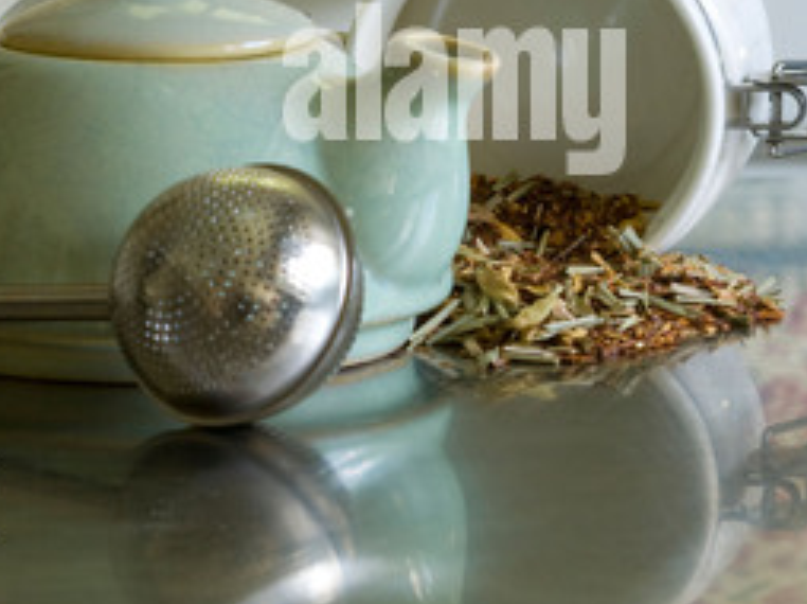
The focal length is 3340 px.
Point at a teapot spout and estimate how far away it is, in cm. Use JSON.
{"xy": [436, 81], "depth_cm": 71.8}
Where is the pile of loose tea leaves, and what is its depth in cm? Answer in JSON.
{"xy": [579, 284], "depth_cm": 78.9}
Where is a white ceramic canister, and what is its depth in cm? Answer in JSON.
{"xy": [624, 27], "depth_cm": 90.7}
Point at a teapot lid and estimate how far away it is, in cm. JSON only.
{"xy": [157, 7], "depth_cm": 72.7}
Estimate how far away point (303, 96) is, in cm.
71.9
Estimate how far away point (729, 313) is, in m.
0.793
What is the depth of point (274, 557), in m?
0.620
